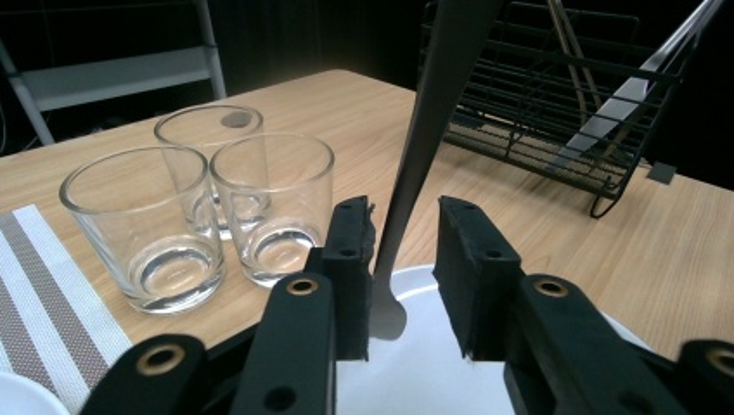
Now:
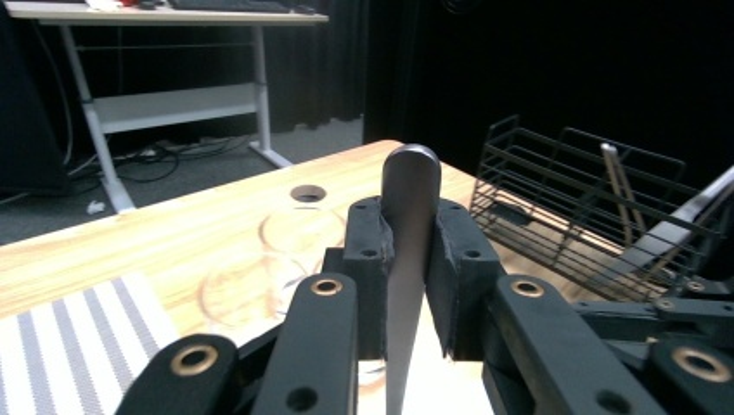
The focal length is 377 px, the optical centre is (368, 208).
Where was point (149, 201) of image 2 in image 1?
hidden
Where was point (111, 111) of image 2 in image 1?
[45, 86]
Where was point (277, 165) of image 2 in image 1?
hidden
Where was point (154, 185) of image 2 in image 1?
hidden
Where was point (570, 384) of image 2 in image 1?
on the gripper
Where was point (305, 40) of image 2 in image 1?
out of view
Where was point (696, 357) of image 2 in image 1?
on the gripper
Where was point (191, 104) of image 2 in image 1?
[136, 73]
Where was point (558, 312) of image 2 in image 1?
on the gripper
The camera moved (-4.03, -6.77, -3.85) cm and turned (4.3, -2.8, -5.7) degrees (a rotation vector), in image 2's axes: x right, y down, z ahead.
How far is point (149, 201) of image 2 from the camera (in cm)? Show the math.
In image 1: hidden, so can't triangulate
Estimated depth ≈ 155.9 cm
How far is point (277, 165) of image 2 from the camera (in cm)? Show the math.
In image 1: hidden, so can't triangulate
Estimated depth ≈ 189.8 cm
